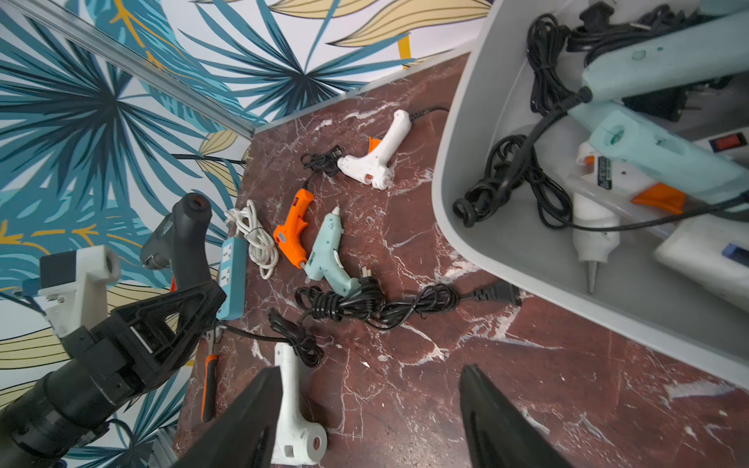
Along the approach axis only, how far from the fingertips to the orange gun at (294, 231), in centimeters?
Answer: 35.7 centimeters
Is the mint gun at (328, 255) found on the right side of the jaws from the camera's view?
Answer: no
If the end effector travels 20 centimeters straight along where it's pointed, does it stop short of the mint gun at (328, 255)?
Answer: yes
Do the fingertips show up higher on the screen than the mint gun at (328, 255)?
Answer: no
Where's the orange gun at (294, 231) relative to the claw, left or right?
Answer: left
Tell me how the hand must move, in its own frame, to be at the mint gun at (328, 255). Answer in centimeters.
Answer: 6.2 centimeters left; 12.0 centimeters down; 27.4 centimeters forward
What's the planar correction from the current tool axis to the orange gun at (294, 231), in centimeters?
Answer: 13.5 centimeters left; 12.3 centimeters down
